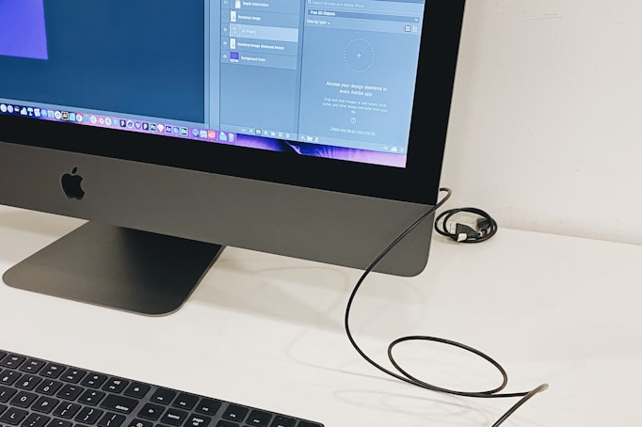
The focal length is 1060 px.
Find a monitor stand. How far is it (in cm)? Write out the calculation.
Position in the image: (117, 269)
Edge pixels: (8, 269), (209, 267)
Size in the image = sqrt((209 - 8)^2 + (269 - 267)^2) = 201 px
Actual size ≈ 17.6 cm
Depth = focal length * actual size / size in the image = 1060 * 17.6 / 201 = 92.8 cm
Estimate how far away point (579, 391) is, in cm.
79.6
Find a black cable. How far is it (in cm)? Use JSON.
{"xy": [440, 340], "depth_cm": 85.0}
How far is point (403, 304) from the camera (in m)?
0.915
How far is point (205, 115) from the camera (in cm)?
80.1
